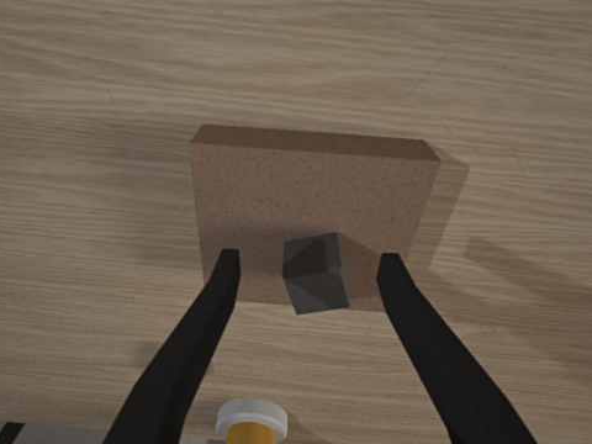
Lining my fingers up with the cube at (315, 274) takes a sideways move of 5 millimeters right.
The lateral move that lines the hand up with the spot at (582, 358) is 287 millimeters right.
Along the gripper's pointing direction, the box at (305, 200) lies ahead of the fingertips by 53 millimeters.
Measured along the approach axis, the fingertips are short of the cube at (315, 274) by 18 millimeters.
